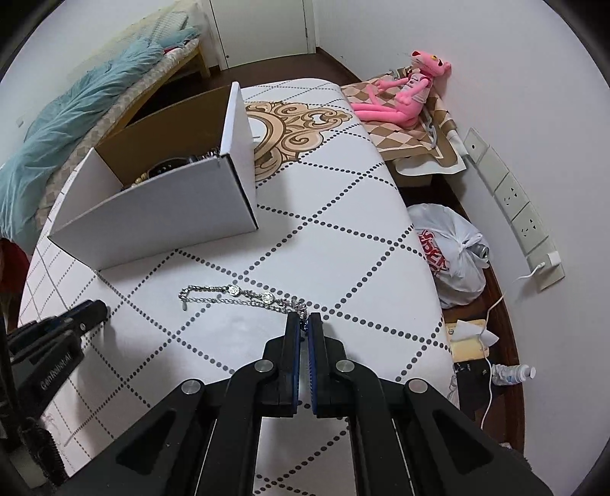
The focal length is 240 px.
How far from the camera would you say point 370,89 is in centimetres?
63.9

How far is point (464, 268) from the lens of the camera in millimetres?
436

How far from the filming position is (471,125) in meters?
0.434

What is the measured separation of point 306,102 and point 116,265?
287mm

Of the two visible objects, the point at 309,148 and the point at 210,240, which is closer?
the point at 210,240

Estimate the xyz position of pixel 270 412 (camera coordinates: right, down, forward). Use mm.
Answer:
(-10, 46, 60)

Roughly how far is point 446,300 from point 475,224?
24.9 cm

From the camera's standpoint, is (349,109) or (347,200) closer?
(347,200)

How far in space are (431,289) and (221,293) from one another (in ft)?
0.456

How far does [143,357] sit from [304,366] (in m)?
0.117

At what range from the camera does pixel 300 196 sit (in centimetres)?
17.9

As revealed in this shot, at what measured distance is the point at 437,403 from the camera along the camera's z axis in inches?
1.99

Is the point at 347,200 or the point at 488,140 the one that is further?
the point at 488,140

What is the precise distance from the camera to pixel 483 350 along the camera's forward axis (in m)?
0.406

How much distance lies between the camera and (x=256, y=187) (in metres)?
0.188

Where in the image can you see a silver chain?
(236, 296)

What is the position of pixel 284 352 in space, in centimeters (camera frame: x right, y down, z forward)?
(-0.7, 3.4, 8.1)

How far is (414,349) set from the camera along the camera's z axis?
0.122 m
